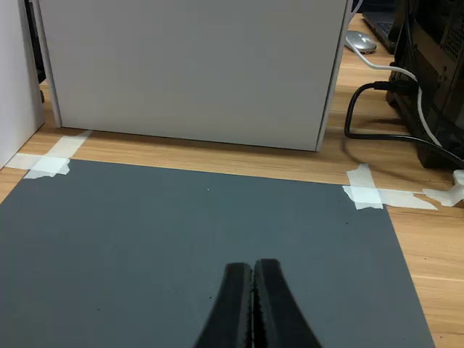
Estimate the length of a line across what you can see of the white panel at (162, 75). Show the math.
True span ≈ 35.3 cm
Opposite edges: (47, 75), (337, 75)
Apparent span = 337 - 47 = 290 px
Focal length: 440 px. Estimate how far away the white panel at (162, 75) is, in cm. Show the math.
Distance from the camera = focal length · true span / apparent span = 440 · 35.3 / 290 = 53.6 cm
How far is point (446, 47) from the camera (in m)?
0.536
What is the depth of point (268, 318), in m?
0.137
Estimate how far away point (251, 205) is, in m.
0.477
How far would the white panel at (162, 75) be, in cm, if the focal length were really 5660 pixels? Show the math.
Distance from the camera = focal length · true span / apparent span = 5660 · 35.3 / 290 = 689.0 cm
